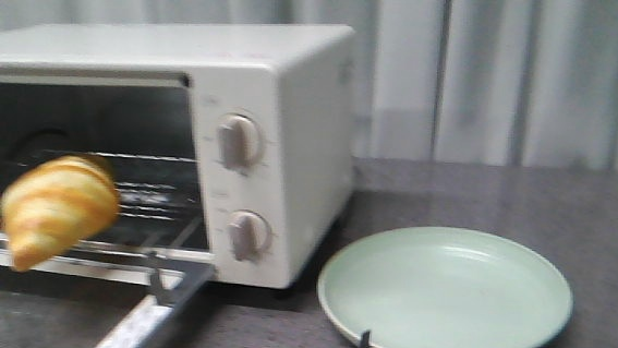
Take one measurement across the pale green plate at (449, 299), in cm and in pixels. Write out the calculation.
Actual size ≈ 19.1 cm
Edge pixels: (318, 292), (572, 306)
Size in pixels = √((572 - 318)² + (306 - 292)²) = 254 px
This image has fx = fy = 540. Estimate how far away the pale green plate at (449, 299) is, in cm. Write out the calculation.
Distance from the camera = focal length × actual size / size in pixels = 540 × 19.1 / 254 = 40.6 cm
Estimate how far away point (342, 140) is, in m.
0.524
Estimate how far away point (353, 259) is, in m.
0.484
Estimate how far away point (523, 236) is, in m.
0.556
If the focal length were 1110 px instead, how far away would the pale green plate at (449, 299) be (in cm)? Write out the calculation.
Distance from the camera = focal length × actual size / size in pixels = 1110 × 19.1 / 254 = 83.5 cm
